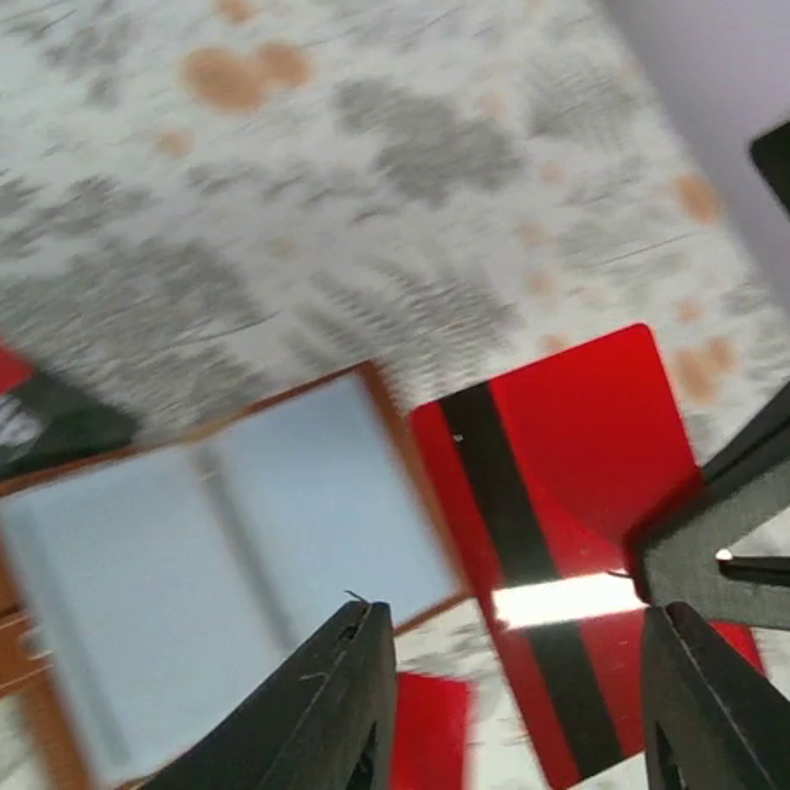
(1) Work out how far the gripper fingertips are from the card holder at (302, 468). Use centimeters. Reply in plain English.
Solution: The card holder at (302, 468) sits 20.6 cm from the gripper's fingertips.
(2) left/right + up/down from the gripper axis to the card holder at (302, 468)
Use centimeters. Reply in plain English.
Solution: The in-plane displacement from the gripper axis to the card holder at (302, 468) amounts to 8.2 cm to the left and 8.2 cm down.
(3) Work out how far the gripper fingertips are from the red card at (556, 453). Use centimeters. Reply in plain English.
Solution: The red card at (556, 453) sits 6.0 cm from the gripper's fingertips.
